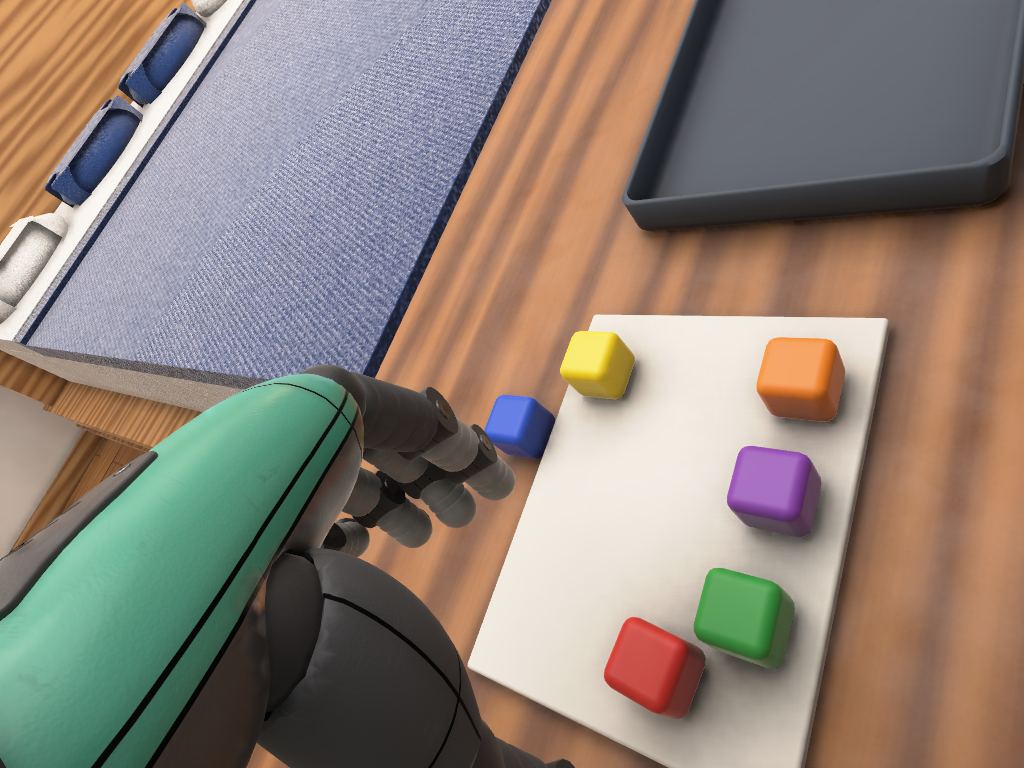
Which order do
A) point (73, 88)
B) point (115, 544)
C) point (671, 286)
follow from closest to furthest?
point (115, 544), point (671, 286), point (73, 88)

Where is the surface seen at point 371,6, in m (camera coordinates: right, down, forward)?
(-0.311, -0.835, 1.427)

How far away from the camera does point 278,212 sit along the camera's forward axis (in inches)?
46.31

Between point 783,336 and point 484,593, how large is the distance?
194 millimetres

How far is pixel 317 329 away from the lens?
907 millimetres

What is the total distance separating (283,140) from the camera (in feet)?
4.388

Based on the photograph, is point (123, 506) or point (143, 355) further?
point (143, 355)

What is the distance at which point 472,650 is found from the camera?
31.4 centimetres

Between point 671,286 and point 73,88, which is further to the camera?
point 73,88

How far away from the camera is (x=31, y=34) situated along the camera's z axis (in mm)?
2119

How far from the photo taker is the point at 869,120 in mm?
334

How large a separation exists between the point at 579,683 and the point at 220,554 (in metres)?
0.229

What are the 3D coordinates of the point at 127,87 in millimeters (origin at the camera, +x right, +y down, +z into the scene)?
(-1279, -986, 2147)

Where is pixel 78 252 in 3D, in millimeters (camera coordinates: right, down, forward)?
(-1188, -360, 1769)

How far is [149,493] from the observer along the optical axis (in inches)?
3.58

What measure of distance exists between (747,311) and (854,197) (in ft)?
0.229

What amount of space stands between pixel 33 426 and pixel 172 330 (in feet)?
5.709

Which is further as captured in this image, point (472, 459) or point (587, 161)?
point (587, 161)

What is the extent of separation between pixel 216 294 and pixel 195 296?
0.260ft

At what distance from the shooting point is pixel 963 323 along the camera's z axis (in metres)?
0.267

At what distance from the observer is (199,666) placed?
2.91 inches

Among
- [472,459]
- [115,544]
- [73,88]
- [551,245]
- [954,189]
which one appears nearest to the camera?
[115,544]

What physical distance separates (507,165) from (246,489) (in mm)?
453
